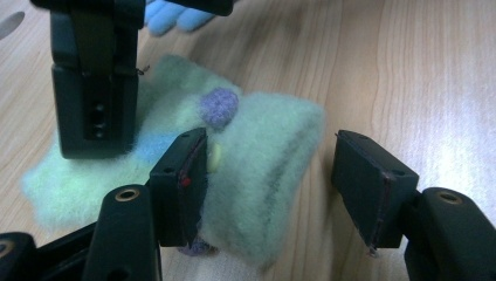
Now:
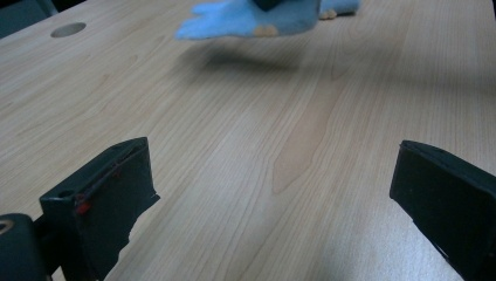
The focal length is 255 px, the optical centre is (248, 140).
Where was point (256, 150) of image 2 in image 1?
hidden
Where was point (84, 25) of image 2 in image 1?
[23, 14]
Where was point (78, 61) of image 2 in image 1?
[29, 65]
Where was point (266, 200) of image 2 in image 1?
[324, 205]
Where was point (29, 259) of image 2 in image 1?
on the gripper
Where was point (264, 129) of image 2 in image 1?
[288, 92]
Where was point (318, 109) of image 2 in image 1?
[357, 38]
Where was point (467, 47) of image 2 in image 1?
out of view
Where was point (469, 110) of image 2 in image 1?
out of view
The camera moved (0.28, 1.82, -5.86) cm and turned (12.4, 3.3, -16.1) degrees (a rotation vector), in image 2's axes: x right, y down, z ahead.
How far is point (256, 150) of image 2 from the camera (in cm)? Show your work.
Same point in image 1: hidden, so can't triangulate
Estimated depth ≈ 18.3 cm
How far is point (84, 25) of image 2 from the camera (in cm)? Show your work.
Same point in image 1: (23, 14)
Lens distortion: small
Corrected for the turn = (23, 14) rotated by (-12.4, -3.3, 16.1) degrees = (56, 18)
Parallax in x = 56 - 84 = -28 px
Pixels from centre = 56 - 248 = -192 px
Depth = (focal length · move right - pixels from centre · move ahead) / parallax = (255 · 0.28 - (-192) · (-5.86)) / (-28) = (71.4 - 1125.12) / (-28) = -1053.72 / (-28) = 37.6 cm
